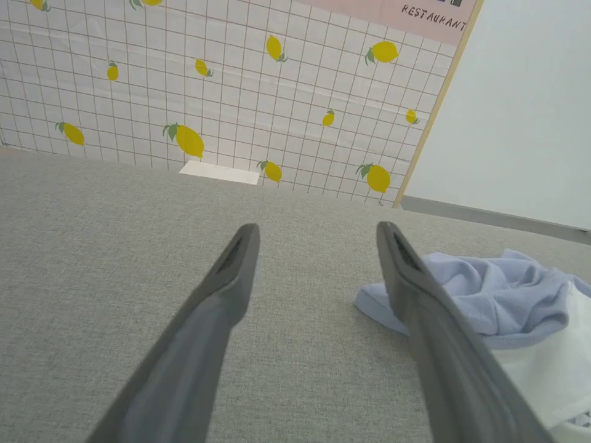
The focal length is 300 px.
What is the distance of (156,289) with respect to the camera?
24.1cm

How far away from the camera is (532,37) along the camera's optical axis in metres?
0.87

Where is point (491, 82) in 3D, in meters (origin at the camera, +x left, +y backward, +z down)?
(-0.655, -0.949, -0.467)

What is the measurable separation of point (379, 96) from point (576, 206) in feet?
3.55

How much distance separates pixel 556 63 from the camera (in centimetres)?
90.7

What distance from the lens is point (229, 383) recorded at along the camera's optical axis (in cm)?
19.4

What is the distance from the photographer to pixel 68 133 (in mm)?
887

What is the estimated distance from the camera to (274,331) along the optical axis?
22.8cm

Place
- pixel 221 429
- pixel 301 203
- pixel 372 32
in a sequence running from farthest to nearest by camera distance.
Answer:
pixel 372 32, pixel 301 203, pixel 221 429

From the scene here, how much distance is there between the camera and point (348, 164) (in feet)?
3.04

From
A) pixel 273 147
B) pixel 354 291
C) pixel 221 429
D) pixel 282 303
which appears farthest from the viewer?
pixel 273 147

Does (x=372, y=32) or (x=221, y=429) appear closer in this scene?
(x=221, y=429)

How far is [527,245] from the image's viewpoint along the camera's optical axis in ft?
1.45

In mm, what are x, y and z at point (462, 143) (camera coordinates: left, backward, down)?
(-615, -1068, -288)

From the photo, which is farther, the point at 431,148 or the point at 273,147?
the point at 431,148

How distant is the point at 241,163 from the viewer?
933 mm

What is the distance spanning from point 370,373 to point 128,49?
91.3 centimetres

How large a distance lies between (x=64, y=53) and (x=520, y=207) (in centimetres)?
165.3

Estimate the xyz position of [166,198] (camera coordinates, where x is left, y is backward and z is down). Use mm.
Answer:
(149, -352, -27)

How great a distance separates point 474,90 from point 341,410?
1.12 m

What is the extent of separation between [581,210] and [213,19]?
1.58 metres

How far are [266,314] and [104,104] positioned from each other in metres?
0.88

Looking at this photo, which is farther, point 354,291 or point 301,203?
point 301,203
